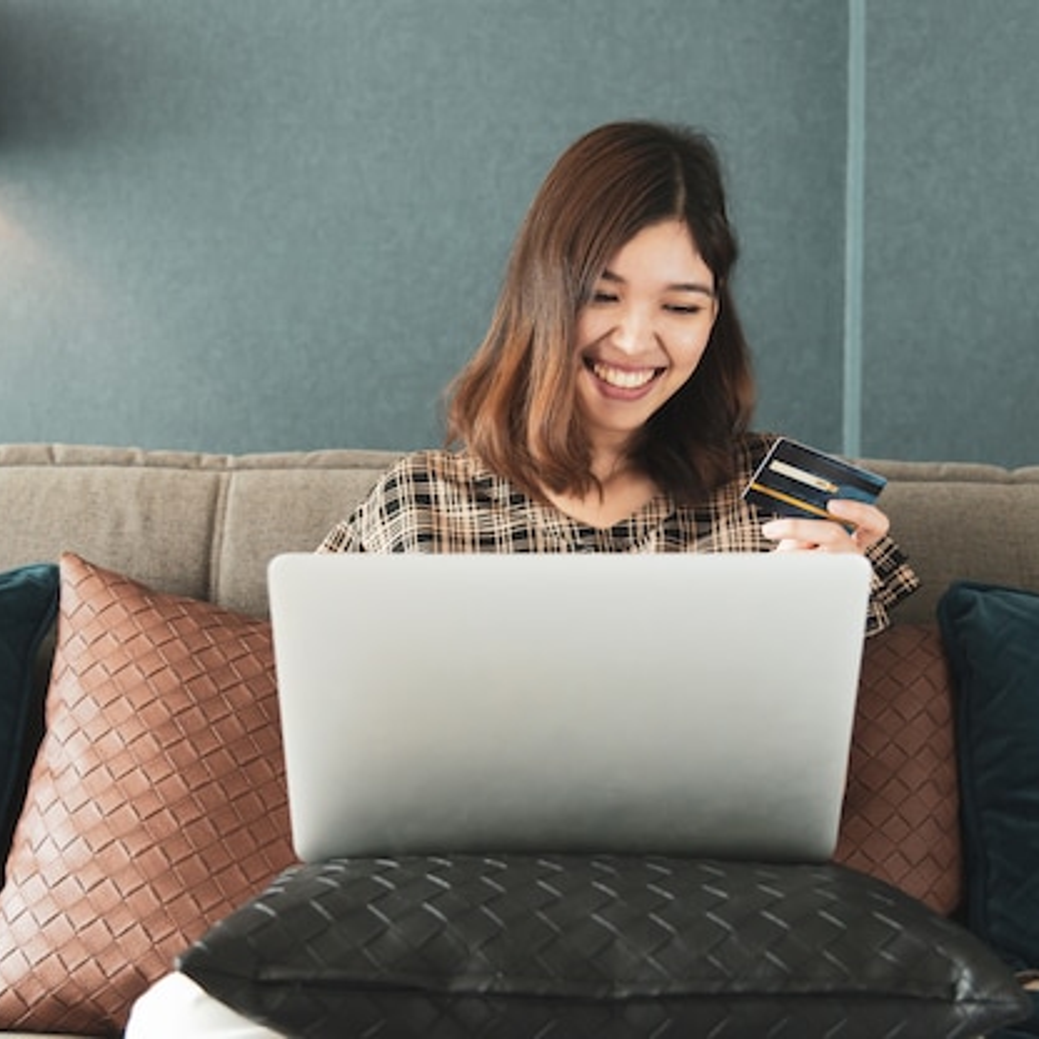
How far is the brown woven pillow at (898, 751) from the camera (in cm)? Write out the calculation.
Edge pixels: (927, 624), (899, 890)
True span ~ 24.3 cm
Apparent span = sqrt((927 - 899)**2 + (890 - 624)**2) = 267 px
Focal length ~ 1740 px
Distance from the camera = focal length * true span / apparent span = 1740 * 24.3 / 267 = 158.4 cm
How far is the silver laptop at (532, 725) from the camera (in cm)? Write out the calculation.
Edge pixels: (280, 710), (857, 702)
True span ~ 35.1 cm
Apparent span = sqrt((857 - 280)**2 + (710 - 702)**2) = 577 px
Distance from the camera = focal length * true span / apparent span = 1740 * 35.1 / 577 = 105.8 cm
